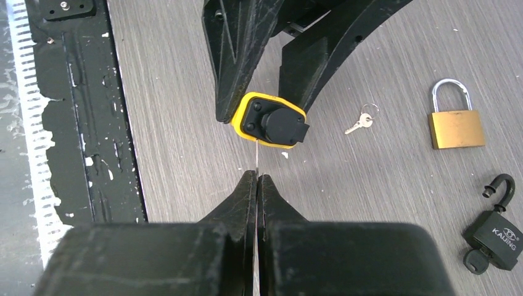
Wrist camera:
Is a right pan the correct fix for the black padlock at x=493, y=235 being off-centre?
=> yes
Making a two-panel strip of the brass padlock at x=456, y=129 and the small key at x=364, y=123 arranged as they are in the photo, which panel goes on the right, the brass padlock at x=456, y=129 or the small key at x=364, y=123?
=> the brass padlock
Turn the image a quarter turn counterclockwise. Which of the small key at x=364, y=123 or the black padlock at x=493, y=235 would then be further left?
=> the small key
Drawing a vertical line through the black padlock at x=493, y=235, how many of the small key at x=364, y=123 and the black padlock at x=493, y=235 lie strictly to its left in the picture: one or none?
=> one
